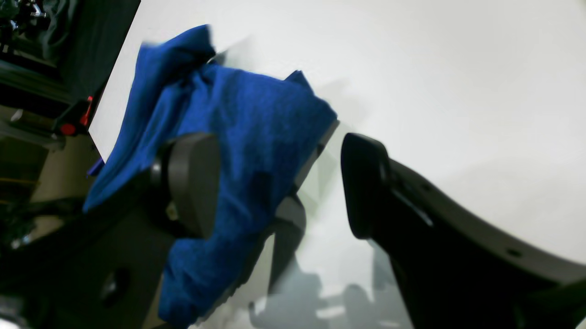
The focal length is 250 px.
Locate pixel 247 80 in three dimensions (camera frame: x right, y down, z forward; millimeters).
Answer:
(-32, -59, 174)

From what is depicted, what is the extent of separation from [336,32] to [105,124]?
0.402 metres

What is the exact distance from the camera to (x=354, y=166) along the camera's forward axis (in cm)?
9.3

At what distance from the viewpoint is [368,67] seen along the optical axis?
0.176 m

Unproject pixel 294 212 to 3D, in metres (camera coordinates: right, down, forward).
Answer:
(0.000, 0.036, 0.191)

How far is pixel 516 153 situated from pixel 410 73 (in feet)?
0.241

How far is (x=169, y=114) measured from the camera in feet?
0.791

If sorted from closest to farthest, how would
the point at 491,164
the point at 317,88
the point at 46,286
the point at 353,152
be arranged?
the point at 46,286 < the point at 353,152 < the point at 491,164 < the point at 317,88

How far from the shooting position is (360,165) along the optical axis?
8.8 centimetres

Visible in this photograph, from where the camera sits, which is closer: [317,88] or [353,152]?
[353,152]

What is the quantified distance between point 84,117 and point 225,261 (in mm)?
452

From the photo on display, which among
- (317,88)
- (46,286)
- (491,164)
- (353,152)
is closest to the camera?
(46,286)

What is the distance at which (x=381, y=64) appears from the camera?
17.1cm

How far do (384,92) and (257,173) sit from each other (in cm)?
10.0

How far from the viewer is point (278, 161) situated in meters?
0.162

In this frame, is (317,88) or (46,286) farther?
(317,88)

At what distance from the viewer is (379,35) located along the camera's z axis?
6.90 inches

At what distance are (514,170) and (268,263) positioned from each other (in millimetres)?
167

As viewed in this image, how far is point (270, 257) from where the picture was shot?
0.196 meters

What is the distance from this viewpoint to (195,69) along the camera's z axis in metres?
0.248

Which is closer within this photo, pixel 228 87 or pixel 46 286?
pixel 46 286

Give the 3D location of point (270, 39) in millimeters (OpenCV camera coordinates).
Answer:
(-21, -117, 232)
